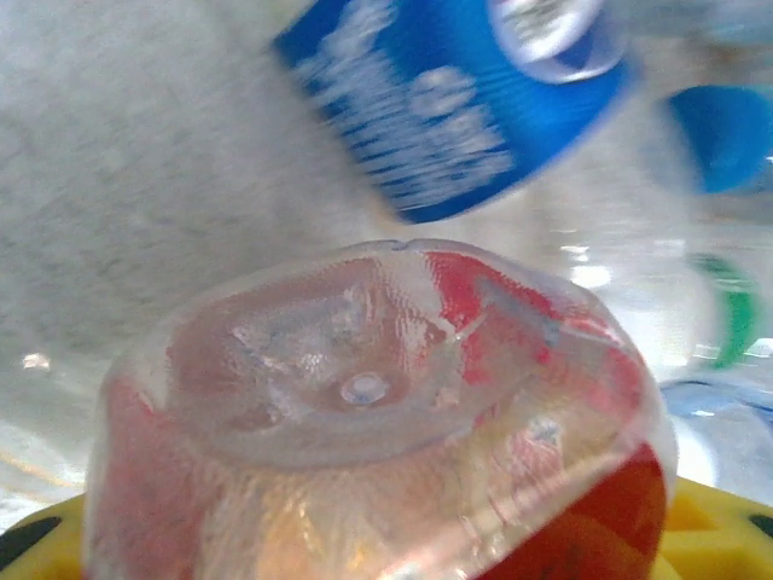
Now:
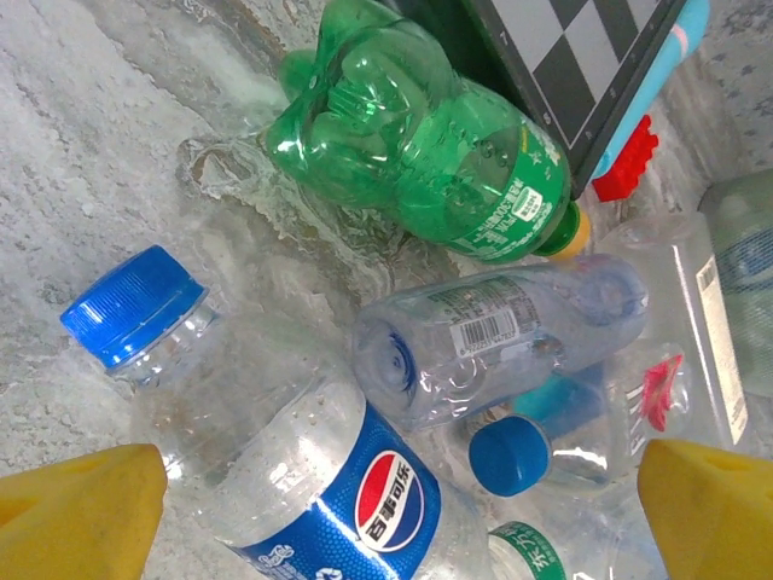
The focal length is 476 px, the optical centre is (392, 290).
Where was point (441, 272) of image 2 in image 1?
out of view
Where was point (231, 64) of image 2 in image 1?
out of view
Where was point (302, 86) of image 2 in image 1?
out of view
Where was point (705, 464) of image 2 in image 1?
on the gripper
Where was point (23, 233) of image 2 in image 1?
out of view
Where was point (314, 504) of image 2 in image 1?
out of view
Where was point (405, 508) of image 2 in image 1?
[578, 24]
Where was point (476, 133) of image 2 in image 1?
out of view
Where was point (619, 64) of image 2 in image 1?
out of view
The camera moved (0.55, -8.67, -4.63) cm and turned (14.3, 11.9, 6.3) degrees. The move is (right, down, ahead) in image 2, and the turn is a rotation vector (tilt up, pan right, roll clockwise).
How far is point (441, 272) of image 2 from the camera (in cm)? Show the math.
In image 1: out of view, so can't triangulate
Depth ≈ 22.6 cm
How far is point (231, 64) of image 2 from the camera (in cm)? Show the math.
In image 1: out of view, so can't triangulate
Depth ≈ 16.6 cm
